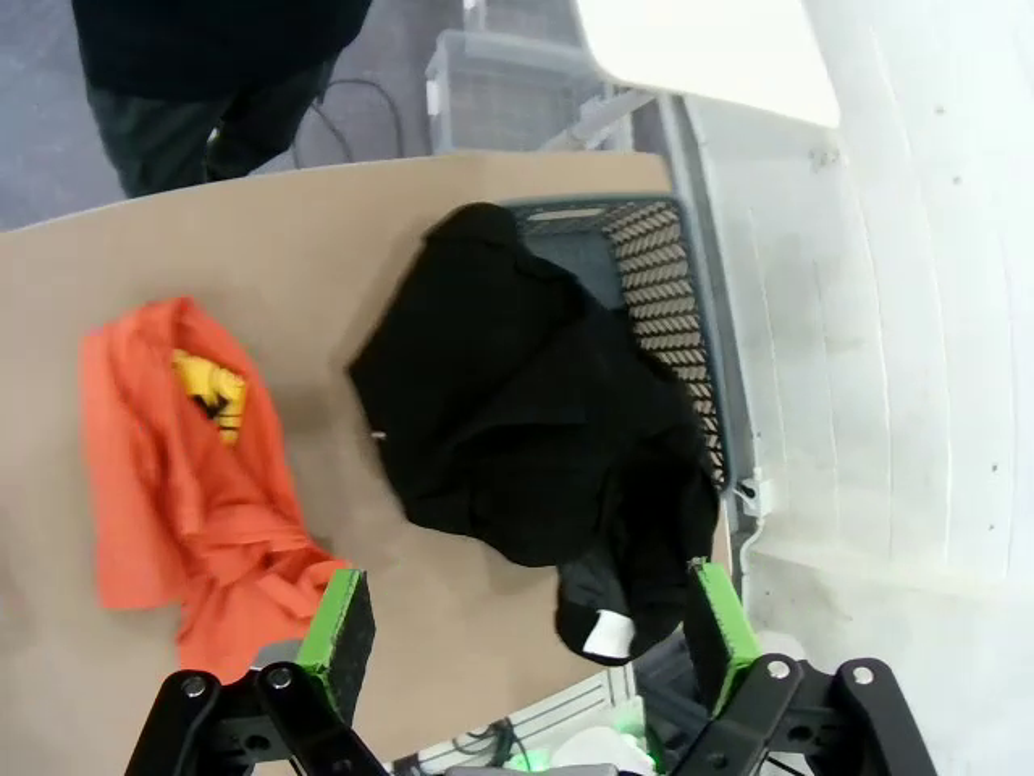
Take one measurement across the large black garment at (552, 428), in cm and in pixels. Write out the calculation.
Actual span ≈ 21.3 cm
Opposite edges: (455, 532), (633, 343)
Span in the image = √((633 − 455)² + (532 − 343)²) = 260 px
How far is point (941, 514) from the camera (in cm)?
126.6
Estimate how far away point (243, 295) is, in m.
0.467
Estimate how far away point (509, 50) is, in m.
1.426
